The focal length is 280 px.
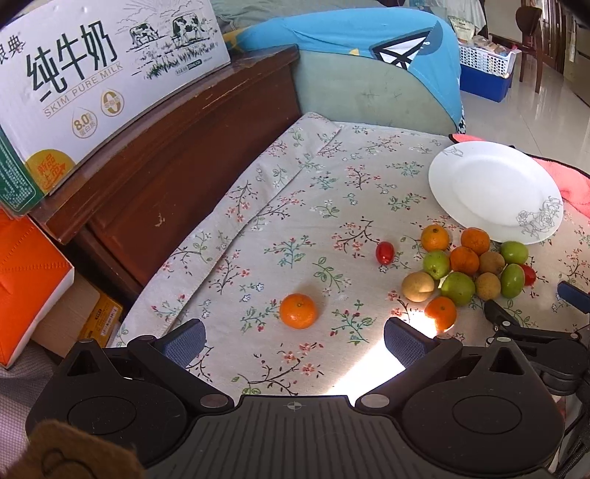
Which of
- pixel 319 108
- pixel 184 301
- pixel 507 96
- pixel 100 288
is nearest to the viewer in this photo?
pixel 184 301

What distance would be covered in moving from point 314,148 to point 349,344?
34.4cm

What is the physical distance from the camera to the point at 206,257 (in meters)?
0.306

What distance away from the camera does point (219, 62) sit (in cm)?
34.6

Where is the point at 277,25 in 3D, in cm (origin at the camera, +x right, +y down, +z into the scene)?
(-3.5, -44.5, 39.6)

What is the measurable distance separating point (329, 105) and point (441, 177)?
285 mm

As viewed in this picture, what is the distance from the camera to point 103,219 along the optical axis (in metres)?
0.216

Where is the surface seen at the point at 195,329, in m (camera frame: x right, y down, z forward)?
(-0.049, 0.037, 0.127)

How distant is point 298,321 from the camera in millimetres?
237

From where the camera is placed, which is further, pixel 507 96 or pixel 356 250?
pixel 507 96

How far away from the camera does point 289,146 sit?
0.424 m

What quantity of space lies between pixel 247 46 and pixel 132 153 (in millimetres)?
413

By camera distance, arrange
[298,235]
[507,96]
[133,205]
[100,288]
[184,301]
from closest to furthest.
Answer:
[133,205], [184,301], [298,235], [100,288], [507,96]

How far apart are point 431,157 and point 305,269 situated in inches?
11.48

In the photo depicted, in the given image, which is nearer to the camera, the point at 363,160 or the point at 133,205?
the point at 133,205

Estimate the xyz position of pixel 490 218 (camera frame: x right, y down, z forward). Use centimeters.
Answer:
(23.8, -4.4, 27.3)

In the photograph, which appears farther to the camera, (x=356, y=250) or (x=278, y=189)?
(x=278, y=189)

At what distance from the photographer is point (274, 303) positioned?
0.272 metres

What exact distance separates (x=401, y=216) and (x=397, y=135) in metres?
0.227

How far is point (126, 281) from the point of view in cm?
26.2

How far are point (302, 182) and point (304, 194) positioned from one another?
0.033 metres

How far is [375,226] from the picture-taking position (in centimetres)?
30.7

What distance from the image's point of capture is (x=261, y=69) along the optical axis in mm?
342
